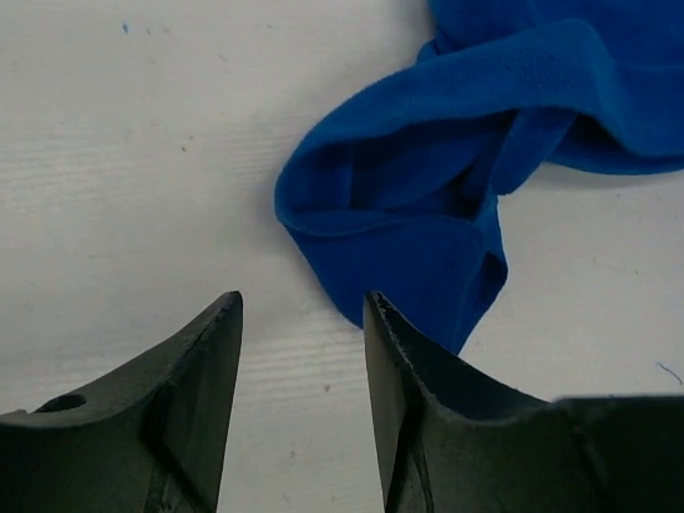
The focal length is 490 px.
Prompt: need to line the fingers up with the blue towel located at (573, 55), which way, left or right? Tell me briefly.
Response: That's right.

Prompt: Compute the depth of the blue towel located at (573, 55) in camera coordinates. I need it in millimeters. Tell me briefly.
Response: Approximately 192 mm.

